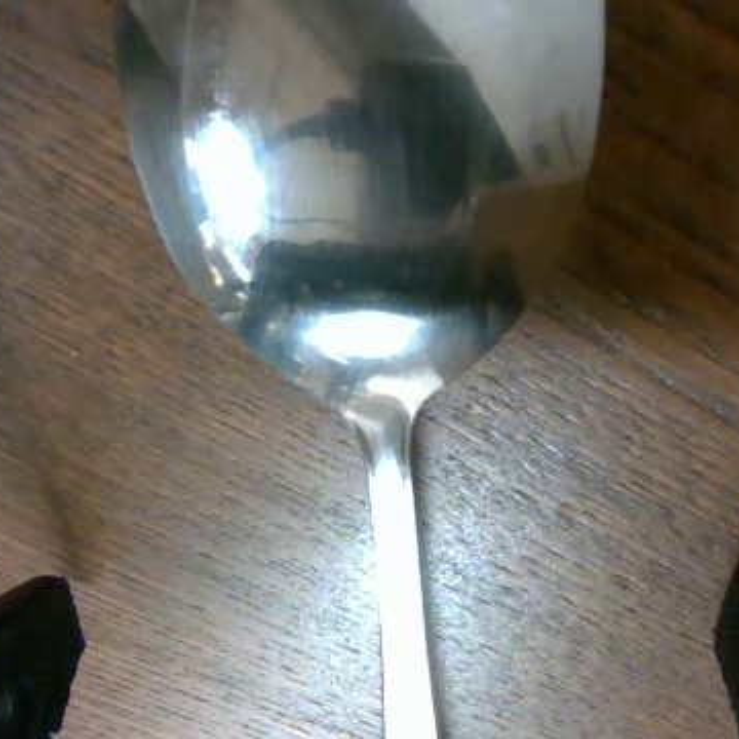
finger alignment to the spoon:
Left 0.2 centimetres, up 6.6 centimetres
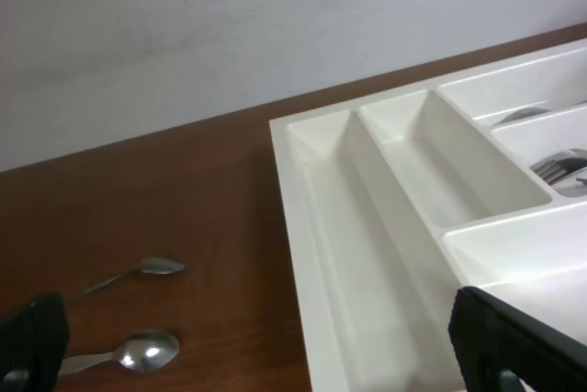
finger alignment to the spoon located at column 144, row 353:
Left 8.2 centimetres, down 17.0 centimetres
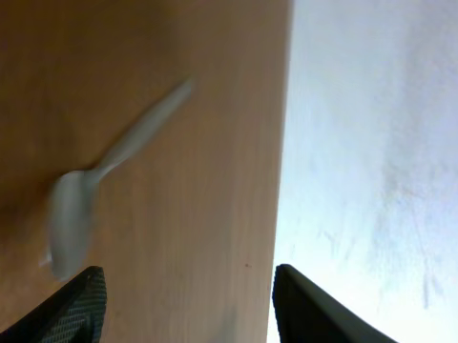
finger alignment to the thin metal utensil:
Left 4.6 centimetres, up 1.1 centimetres
